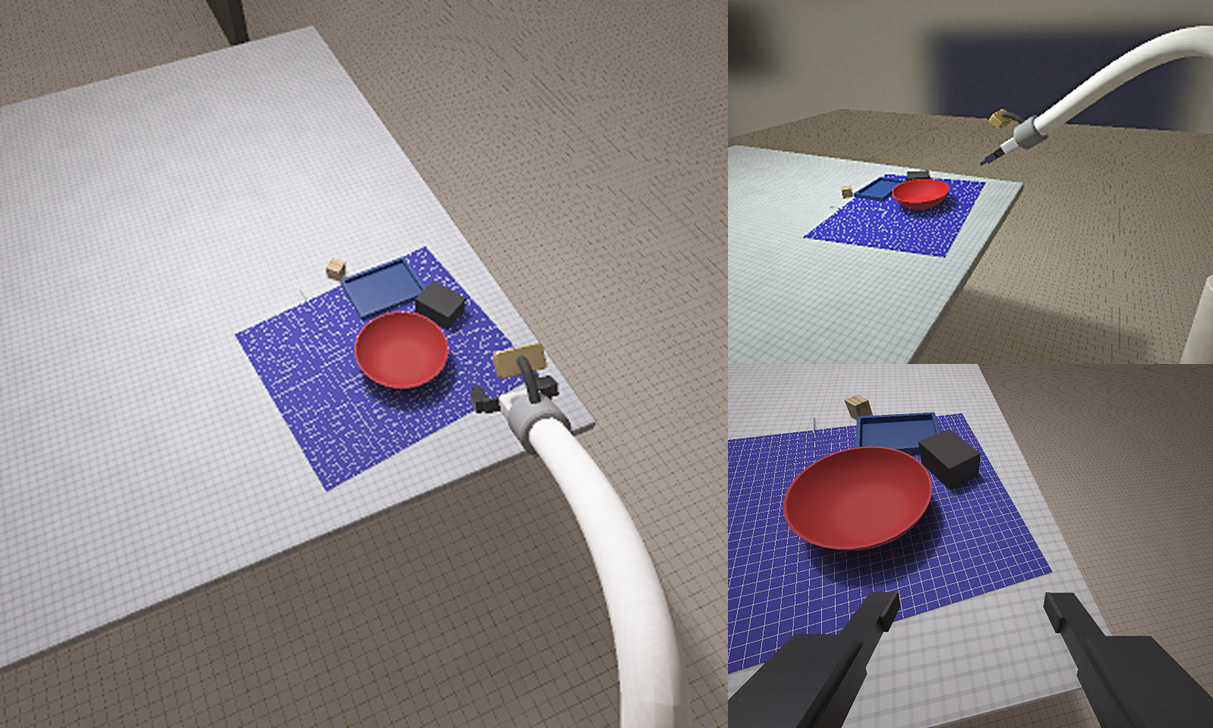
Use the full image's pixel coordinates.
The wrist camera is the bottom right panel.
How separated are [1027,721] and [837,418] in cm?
109.5

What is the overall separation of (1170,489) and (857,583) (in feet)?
6.934

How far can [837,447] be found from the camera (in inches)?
13.99

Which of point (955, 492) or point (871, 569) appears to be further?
point (955, 492)

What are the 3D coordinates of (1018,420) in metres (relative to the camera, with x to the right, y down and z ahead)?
(0.426, -1.103, 1.899)

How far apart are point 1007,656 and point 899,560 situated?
0.518ft

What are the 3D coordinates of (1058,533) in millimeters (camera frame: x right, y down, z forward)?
(121, -17, 295)

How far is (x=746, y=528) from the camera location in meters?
0.266

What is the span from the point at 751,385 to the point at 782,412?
0.134 m

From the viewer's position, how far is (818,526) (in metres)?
0.253

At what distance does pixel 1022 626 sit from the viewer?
0.747 feet

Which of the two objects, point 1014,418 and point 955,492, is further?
point 1014,418

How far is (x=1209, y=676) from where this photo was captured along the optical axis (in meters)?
0.933

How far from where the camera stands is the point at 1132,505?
57.13 inches

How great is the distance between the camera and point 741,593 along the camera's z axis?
0.740 feet

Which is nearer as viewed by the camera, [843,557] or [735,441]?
[843,557]

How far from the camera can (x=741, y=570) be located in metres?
0.238

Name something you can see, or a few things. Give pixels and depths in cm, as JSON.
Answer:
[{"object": "box", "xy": [949, 458], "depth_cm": 29.9}, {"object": "tray", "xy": [895, 431], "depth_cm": 38.5}, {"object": "cube", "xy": [858, 407], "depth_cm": 38.0}, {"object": "bowl", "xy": [858, 498], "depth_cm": 29.7}]
